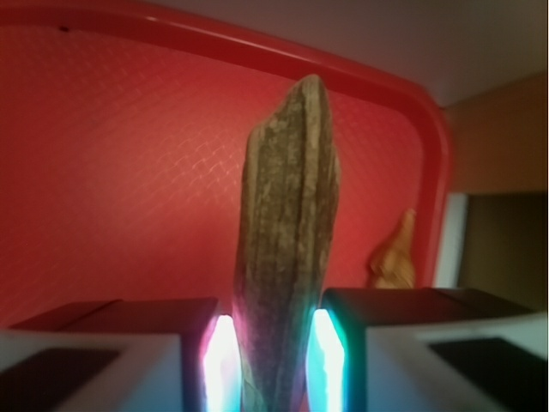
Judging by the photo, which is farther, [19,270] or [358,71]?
[358,71]

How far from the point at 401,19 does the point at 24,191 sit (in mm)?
258

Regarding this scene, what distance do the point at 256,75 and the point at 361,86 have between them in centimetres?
8.0

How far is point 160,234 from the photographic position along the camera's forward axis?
7.56 inches

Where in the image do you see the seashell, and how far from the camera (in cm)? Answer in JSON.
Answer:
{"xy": [395, 254], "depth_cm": 21.2}

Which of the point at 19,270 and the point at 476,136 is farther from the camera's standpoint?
the point at 476,136

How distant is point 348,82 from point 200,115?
0.370 ft

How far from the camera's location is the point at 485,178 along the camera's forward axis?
19.7cm

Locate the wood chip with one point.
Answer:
[286,248]

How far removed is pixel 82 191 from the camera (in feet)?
0.591

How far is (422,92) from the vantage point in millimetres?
219

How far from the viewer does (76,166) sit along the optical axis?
0.587 ft

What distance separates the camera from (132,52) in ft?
0.599

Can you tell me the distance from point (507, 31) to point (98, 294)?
30.3 centimetres

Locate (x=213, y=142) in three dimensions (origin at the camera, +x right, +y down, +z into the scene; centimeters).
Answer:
(-3.3, -4.8, 19.7)

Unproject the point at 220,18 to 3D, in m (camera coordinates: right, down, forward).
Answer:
(-0.027, -0.126, 0.180)

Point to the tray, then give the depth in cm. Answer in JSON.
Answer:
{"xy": [432, 172], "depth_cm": 22.8}

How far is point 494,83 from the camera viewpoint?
191mm

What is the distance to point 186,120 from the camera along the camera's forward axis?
193 millimetres
